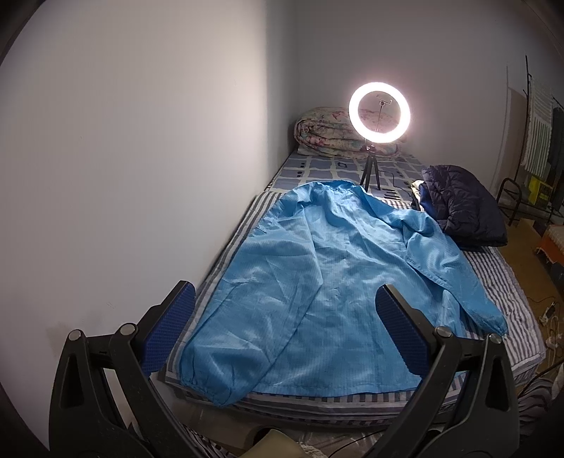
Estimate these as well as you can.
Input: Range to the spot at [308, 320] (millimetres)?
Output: 429
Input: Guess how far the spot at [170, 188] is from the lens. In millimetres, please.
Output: 376
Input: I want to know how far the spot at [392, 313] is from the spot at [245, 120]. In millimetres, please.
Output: 715
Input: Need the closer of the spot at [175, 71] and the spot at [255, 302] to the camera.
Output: spot at [175, 71]
